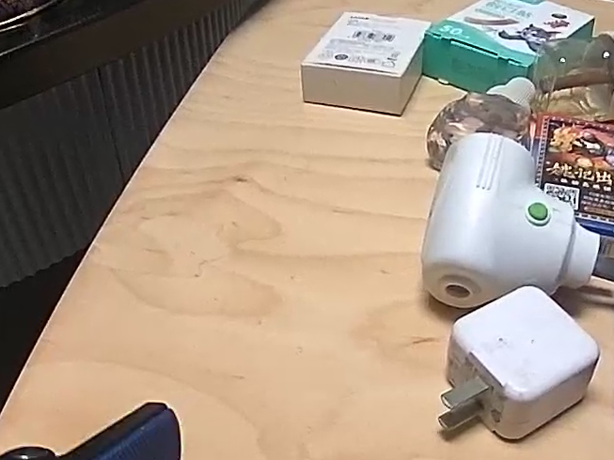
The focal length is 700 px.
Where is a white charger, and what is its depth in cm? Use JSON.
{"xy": [524, 363], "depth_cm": 22.4}
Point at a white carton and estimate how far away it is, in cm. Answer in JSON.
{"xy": [363, 60], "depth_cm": 37.6}
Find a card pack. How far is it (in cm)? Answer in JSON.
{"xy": [590, 171], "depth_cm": 31.8}
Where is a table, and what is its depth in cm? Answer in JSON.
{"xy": [242, 208], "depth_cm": 31.8}
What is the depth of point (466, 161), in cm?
26.4
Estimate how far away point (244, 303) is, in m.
0.275
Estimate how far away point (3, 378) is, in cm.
46.8
